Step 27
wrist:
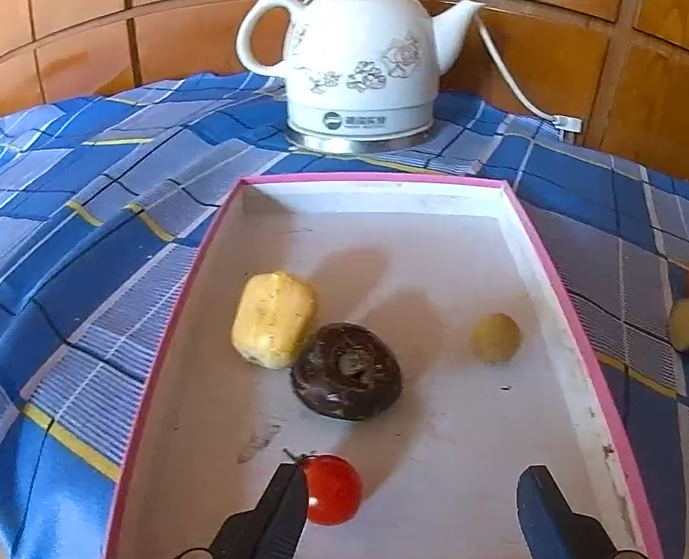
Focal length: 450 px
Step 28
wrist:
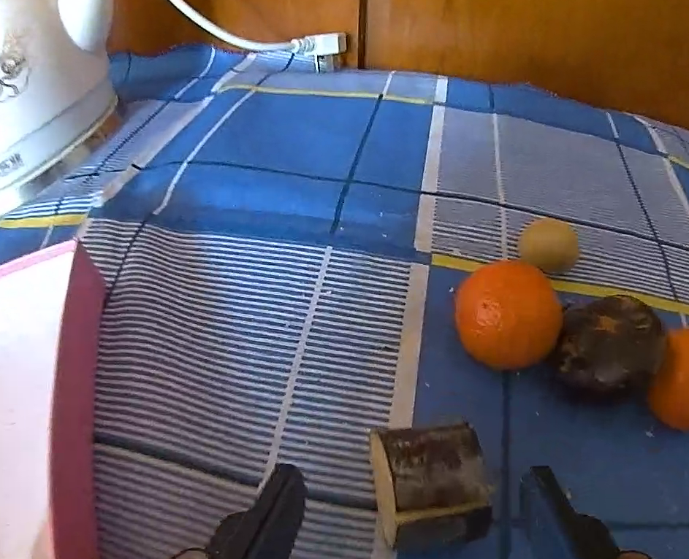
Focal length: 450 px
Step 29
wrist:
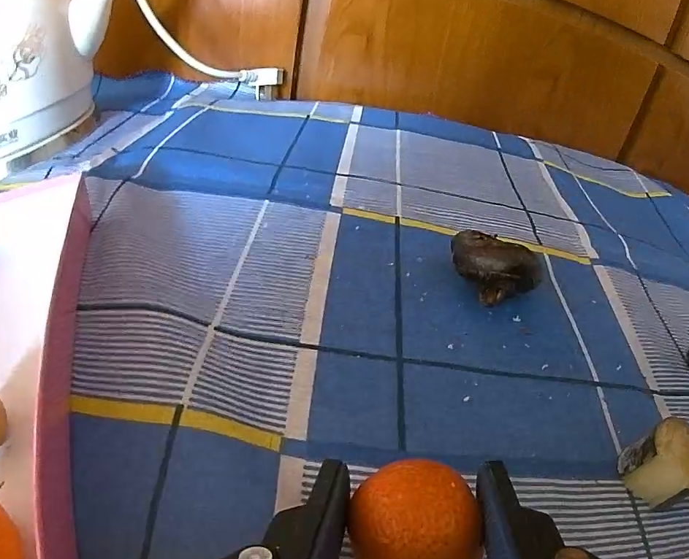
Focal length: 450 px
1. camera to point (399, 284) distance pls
~21.9 cm
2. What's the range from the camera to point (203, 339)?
~17.3 cm
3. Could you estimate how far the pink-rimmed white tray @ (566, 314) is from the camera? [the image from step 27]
~19.6 cm
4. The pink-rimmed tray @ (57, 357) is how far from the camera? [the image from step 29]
~13.3 cm
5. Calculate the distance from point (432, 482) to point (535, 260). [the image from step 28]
~12.2 cm
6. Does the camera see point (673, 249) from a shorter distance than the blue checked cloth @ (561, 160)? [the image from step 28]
Yes
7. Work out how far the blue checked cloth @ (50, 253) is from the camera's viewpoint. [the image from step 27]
~30.2 cm
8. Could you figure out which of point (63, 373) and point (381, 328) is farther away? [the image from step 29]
Point (381, 328)
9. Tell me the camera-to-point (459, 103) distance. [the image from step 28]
~29.8 cm
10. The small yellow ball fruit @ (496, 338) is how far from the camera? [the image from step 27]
~19.6 cm
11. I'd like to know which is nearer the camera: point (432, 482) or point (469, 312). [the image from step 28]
Point (432, 482)
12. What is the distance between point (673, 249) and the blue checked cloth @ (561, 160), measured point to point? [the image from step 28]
~9.1 cm
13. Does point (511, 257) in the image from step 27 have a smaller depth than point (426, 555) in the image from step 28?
No
